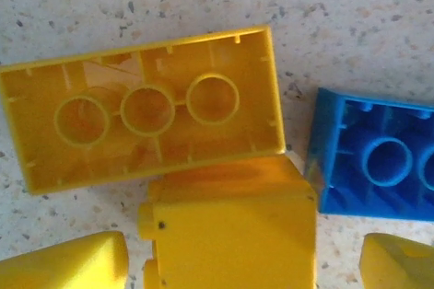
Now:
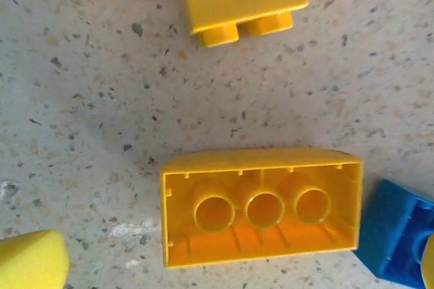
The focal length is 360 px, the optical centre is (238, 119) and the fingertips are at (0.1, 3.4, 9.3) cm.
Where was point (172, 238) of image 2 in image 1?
[33, 157]
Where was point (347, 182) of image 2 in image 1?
[255, 61]
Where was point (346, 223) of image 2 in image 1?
[264, 117]
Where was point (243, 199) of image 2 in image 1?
[118, 100]
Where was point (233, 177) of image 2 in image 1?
[99, 71]
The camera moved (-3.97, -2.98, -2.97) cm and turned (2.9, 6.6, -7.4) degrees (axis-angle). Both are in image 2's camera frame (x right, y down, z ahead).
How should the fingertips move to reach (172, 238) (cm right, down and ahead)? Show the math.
In image 1: (33, 157)
Lens distortion: small
Corrected for the turn = (33, 157) rotated by (-2.9, -6.6, 7.4) degrees = (-32, 147)
Shift in x = -32 - 172 = -204 px
Pixels from centre = -32 - 238 = -270 px
Depth = (focal length * move right - pixels from centre * move ahead) / shift = (360 * (-3.97) - (-270) * (-2.97)) / (-204) = (-1429.2 - 801.9) / (-204) = -2231.1 / (-204) = 10.9 cm
Right of the camera = (x - centre x) * depth / focal length = (172 - 238) * 10.9 / 360 = -2.0 cm
Down from the camera = (y - centre y) * depth / focal length = (238 - 119) * 10.9 / 360 = 3.6 cm
From the fingertips = (right, down, depth) - fingertips = (-2.0, 3.6, 10.9) - (0.1, 3.4, 9.3) = (-2.1, 0.2, 1.6) cm
Between the fingers? maybe
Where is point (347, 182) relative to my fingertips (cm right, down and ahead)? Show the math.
In image 1: (255, 61)
Lens distortion: small
Corrected for the turn = (255, 61) rotated by (-2.9, -6.6, 7.4) degrees = (220, 80)
Shift in x = 220 - 347 = -127 px
Pixels from centre = 220 - 238 = -18 px
Depth = (focal length * move right - pixels from centre * move ahead) / shift = (360 * (-3.97) - (-18) * (-2.97)) / (-127) = (-1429.2 - 53.46) / (-127) = -1482.66 / (-127) = 11.7 cm
Right of the camera = (x - centre x) * depth / focal length = (347 - 238) * 11.7 / 360 = 3.5 cm
Down from the camera = (y - centre y) * depth / focal length = (182 - 119) * 11.7 / 360 = 2.0 cm
From the fingertips = (right, down, depth) - fingertips = (3.5, 2.0, 11.7) - (0.1, 3.4, 9.3) = (3.4, -1.4, 2.4) cm
Between the fingers? no
